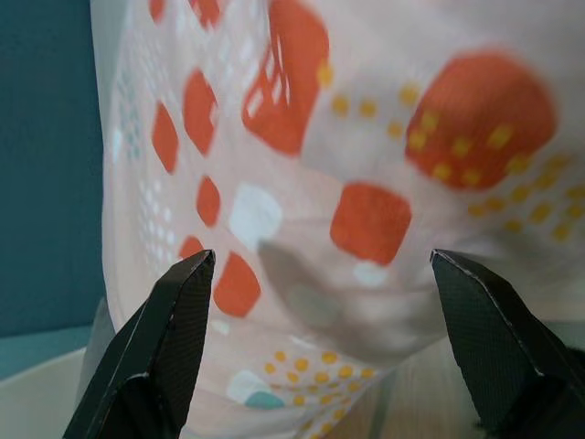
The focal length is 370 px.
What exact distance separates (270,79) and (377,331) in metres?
0.10

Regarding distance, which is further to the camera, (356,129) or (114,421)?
(356,129)

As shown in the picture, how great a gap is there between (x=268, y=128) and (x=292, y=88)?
0.02 meters

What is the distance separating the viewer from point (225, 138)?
133 millimetres

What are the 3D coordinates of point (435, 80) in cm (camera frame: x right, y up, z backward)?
(3.2, 3.0, -8.2)

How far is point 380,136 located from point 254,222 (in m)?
0.06

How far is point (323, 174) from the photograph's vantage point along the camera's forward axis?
0.11 metres

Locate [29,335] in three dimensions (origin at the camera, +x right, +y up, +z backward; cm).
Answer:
(-61.3, -28.0, -85.9)

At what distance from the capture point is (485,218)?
0.322 feet

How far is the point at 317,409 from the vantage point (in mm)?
199

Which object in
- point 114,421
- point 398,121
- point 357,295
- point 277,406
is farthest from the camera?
point 277,406

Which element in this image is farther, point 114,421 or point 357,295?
point 357,295

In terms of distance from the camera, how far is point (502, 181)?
0.309 ft

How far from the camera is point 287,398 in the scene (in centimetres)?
18.8

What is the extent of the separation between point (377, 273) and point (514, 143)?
5.5 cm

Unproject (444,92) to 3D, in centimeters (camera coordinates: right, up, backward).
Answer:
(3.4, 2.7, -8.2)

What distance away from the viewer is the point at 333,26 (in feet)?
0.29

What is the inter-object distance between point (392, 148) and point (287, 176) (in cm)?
3.5

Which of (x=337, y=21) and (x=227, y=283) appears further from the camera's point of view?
(x=227, y=283)

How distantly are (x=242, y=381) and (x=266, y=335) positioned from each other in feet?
0.13

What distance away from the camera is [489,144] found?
90mm

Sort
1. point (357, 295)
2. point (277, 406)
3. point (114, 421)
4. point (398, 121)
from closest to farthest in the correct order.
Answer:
1. point (114, 421)
2. point (398, 121)
3. point (357, 295)
4. point (277, 406)

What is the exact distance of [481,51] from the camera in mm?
75
